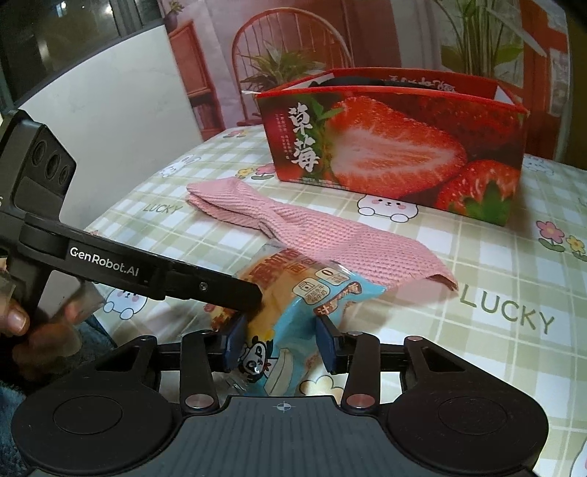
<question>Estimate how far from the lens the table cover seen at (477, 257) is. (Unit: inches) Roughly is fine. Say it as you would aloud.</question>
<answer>eight inches</answer>
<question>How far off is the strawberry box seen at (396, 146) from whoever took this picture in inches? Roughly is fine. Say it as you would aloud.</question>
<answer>ten inches</answer>
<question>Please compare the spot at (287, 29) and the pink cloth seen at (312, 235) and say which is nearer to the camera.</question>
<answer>the pink cloth seen at (312, 235)</answer>
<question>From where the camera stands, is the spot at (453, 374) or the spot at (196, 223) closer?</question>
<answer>the spot at (453, 374)</answer>
